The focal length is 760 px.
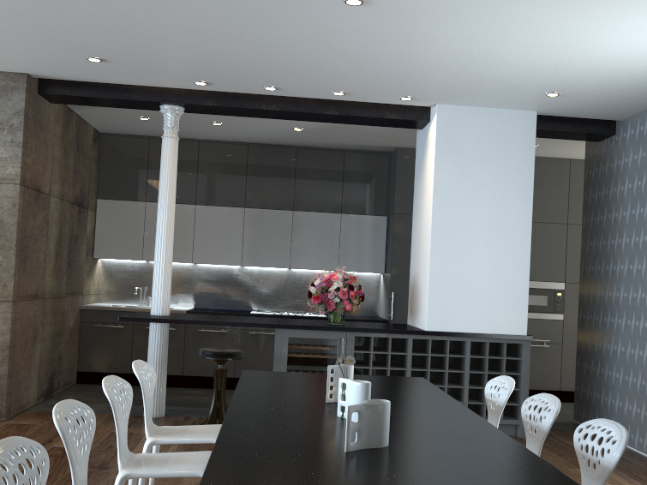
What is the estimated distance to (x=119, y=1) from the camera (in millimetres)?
4766

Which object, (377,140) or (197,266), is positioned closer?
(377,140)

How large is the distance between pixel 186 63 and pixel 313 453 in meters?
4.18

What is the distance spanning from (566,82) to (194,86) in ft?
10.4

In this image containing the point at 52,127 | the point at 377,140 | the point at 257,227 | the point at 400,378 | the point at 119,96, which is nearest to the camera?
the point at 400,378

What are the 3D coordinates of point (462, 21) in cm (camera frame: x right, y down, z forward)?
(87, -137, 475)

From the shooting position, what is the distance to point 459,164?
6892mm

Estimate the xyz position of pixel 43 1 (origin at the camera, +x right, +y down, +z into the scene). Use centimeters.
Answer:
(-175, -151, 486)

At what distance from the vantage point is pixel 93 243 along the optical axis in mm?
9297

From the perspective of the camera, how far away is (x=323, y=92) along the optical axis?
6726 mm

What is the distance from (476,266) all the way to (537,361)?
2859 millimetres

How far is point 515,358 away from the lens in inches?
271

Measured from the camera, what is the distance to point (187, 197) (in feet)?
30.8

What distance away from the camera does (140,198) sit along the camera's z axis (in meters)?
9.36

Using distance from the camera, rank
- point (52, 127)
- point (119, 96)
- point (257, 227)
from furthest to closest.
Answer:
1. point (257, 227)
2. point (52, 127)
3. point (119, 96)

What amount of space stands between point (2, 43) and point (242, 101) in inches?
82.4

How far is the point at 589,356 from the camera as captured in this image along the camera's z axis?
7.57 m

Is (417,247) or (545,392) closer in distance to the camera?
(417,247)

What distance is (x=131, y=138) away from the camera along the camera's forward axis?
9.39 meters

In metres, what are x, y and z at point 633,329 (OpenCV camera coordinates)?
(2.76, 0.77, 6.66)

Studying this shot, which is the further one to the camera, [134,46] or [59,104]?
[59,104]

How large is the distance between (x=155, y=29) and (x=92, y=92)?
1.97 meters

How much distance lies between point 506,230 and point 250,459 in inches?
190
